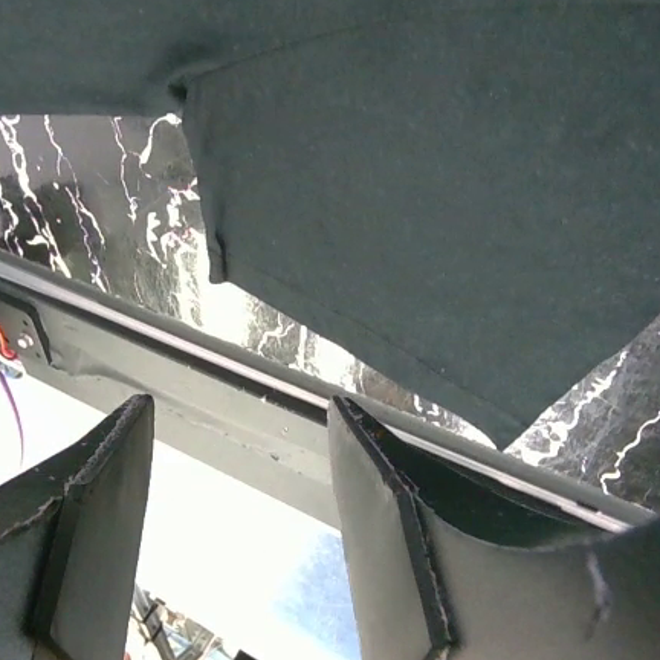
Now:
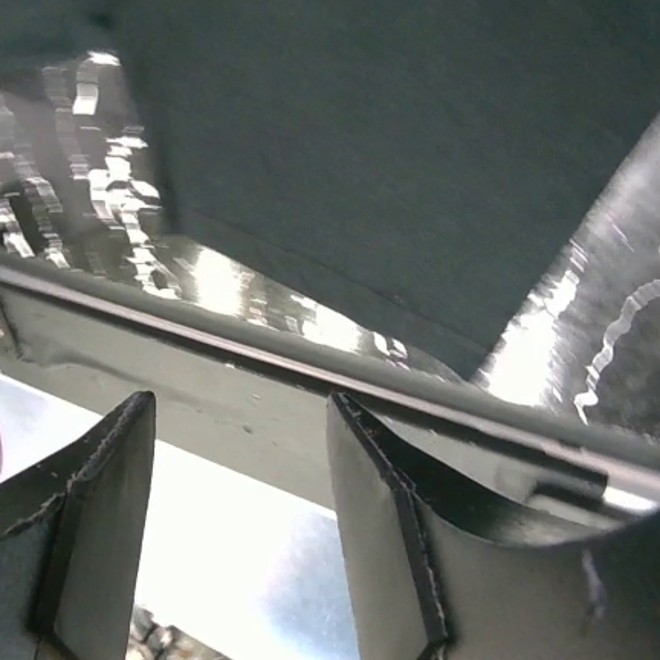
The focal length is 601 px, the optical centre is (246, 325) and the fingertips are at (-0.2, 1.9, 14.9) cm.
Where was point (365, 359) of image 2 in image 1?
[399, 413]
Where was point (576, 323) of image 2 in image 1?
[614, 416]
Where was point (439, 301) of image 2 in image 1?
[481, 378]
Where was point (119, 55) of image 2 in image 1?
[190, 121]
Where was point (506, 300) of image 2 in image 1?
[548, 386]
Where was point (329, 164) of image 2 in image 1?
[389, 245]
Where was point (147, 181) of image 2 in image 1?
[198, 230]
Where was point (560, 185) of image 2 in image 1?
[616, 299]
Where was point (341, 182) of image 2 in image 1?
[399, 263]
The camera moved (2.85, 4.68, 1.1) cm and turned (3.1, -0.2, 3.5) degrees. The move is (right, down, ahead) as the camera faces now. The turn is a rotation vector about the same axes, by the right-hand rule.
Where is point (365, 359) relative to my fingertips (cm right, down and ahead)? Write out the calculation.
Same point in image 1: (399, 413)
Lens distortion: small
Without the rotation = (399, 413) rotated by (-3.1, 0.2, -3.5) degrees = (409, 437)
Disparity in y = 437 - 359 = 78 px
Pixels from centre = 437 - 325 = 112 px
Depth = (focal length * move down - pixels from centre * move ahead) / disparity = (601 * 4.68 - 112 * 1.1) / 78 = (2812.68 - 123.2) / 78 = 2689.48 / 78 = 34.5 cm
Right of the camera = (x - centre x) * depth / focal length = (365 - 246) * 34.5 / 601 = 6.8 cm
Down from the camera = (y - centre y) * depth / focal length = (359 - 325) * 34.5 / 601 = 2.0 cm
Offset = (right, down, depth) - fingertips = (6.8, 2.0, 34.5) - (-0.2, 1.9, 14.9) = (7.0, 0.1, 19.6) cm
If I closed now, would that point be between the fingertips? no
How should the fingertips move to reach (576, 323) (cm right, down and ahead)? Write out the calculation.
Same point in image 1: (614, 416)
Lens distortion: small
Without the rotation = (614, 416) rotated by (-3.1, 0.2, -3.5) degrees = (626, 427)
Disparity in y = 427 - 323 = 104 px
Pixels from centre = 427 - 325 = 102 px
Depth = (focal length * move down - pixels from centre * move ahead) / disparity = (601 * 4.68 - 102 * 1.1) / 104 = (2812.68 - 112.2) / 104 = 2700.48 / 104 = 26.0 cm
Right of the camera ~ 14.5 cm
Down from the camera ~ -0.1 cm
Offset = (right, down, depth) - fingertips = (14.5, -0.1, 26.0) - (-0.2, 1.9, 14.9) = (14.7, -2.0, 11.1) cm
If I closed now, would that point be between the fingertips? no
